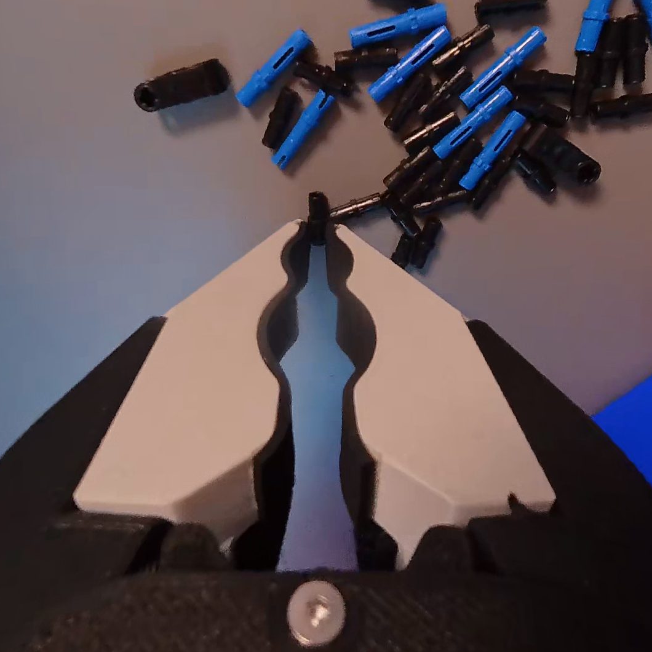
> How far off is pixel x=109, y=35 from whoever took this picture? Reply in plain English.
11.9 cm from the camera.
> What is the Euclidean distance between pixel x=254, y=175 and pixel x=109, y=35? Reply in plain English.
About 5.1 cm, straight-line.
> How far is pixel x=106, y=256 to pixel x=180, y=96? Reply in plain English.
My estimate is 6.1 cm.
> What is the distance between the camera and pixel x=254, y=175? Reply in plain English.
I'd say 14.2 cm.
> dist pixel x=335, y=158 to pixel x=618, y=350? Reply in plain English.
Approximately 12.4 cm.
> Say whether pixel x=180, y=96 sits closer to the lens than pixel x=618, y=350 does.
Yes
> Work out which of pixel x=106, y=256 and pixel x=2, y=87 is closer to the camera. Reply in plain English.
Going with pixel x=2, y=87.
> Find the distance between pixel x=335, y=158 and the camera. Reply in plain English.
13.9 cm or so.
